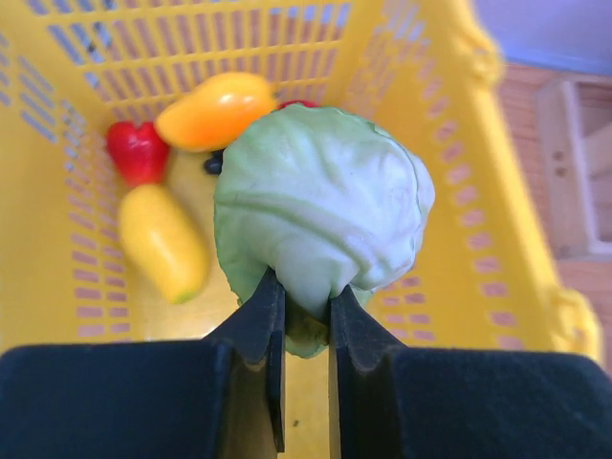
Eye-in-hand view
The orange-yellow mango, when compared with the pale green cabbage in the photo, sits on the left.
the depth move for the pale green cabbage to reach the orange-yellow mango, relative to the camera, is farther
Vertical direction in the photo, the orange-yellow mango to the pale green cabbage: down.
